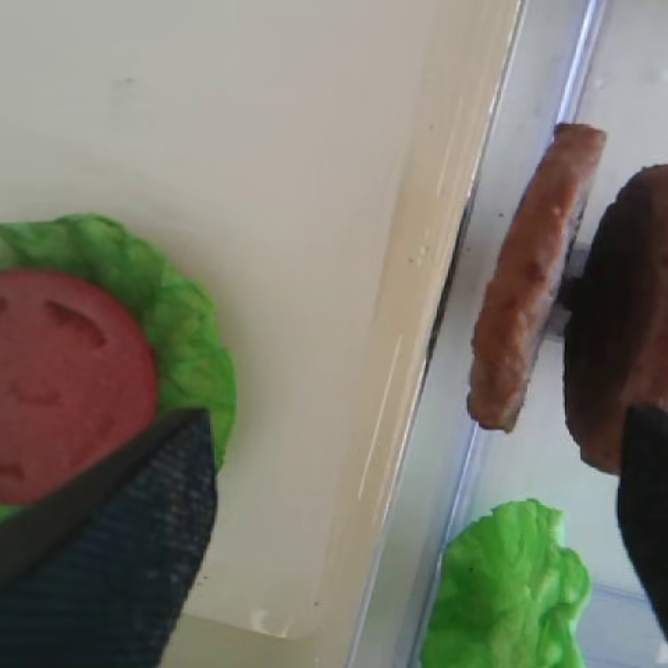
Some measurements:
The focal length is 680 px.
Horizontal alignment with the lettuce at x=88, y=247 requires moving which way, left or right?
Confirmed: left.
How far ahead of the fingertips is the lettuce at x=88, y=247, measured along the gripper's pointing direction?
0.120 metres forward.
